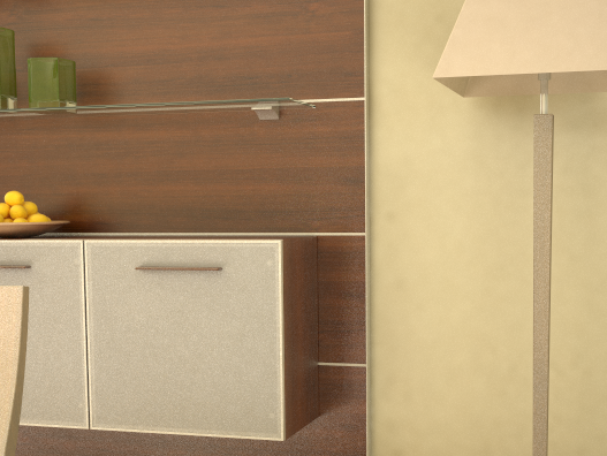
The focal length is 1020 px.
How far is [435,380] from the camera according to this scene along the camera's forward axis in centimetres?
310

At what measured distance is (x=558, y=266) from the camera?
2.98m

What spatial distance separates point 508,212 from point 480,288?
241mm

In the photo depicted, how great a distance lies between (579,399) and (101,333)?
1.42 meters

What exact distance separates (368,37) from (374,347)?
0.95 m

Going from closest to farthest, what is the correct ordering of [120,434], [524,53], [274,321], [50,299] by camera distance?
[524,53]
[274,321]
[50,299]
[120,434]

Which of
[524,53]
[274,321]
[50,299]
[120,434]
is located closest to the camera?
[524,53]

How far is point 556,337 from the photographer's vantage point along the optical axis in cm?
299

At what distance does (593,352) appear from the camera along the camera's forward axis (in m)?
2.96

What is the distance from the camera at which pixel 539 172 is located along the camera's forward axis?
2668 mm

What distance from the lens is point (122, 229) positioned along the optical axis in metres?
3.36

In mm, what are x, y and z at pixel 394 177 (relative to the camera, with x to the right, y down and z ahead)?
(278, -151, 3127)

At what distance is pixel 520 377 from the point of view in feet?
9.92

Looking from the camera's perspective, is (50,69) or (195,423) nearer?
(195,423)

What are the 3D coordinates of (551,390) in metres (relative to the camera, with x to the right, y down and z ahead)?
(0.74, 0.48, 3.00)

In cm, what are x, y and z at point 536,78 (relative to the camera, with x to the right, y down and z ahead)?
(66, -42, 292)

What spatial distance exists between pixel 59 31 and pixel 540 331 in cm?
184

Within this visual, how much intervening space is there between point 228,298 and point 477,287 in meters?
0.75

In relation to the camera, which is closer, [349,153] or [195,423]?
[195,423]

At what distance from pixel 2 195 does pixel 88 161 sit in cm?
34

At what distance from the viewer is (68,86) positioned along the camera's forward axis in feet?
10.7

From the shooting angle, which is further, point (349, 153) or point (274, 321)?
point (349, 153)

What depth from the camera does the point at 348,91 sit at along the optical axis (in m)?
3.12
